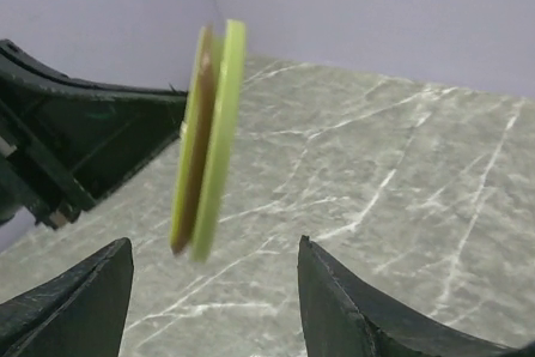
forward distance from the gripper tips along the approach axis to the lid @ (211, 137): 46 mm
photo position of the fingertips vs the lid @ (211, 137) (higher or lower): lower
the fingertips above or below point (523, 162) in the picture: below
